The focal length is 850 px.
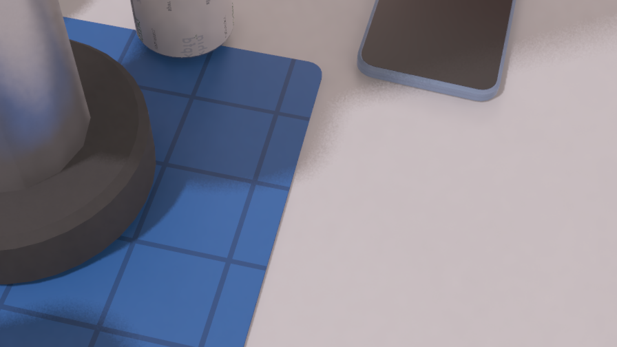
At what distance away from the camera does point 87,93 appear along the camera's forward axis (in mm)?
388

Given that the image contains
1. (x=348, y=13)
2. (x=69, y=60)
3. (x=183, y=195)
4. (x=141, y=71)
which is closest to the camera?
(x=69, y=60)

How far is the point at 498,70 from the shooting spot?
1.455ft

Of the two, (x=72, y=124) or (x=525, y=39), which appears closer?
(x=72, y=124)

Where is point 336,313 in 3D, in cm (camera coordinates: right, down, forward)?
(1.2, 6.1, 36.7)

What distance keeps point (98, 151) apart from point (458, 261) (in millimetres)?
167

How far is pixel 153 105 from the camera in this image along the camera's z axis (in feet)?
1.413

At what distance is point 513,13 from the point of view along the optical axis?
0.472 metres

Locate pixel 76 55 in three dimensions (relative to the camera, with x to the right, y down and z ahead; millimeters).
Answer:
(-110, -56, 402)

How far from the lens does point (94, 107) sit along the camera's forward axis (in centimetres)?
38.3

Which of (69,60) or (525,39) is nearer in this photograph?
(69,60)

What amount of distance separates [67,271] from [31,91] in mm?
91

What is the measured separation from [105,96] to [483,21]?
8.26 inches

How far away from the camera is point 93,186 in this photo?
357mm

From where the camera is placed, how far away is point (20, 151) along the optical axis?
1.110 feet

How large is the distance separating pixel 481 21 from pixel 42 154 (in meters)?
0.247

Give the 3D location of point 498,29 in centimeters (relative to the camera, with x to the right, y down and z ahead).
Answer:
(10.4, -7.8, 46.2)

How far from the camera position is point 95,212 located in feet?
1.162

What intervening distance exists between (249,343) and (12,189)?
4.65 inches

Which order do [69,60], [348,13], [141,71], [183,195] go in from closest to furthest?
[69,60], [183,195], [141,71], [348,13]

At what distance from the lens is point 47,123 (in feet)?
1.110

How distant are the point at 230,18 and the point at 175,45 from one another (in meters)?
0.033
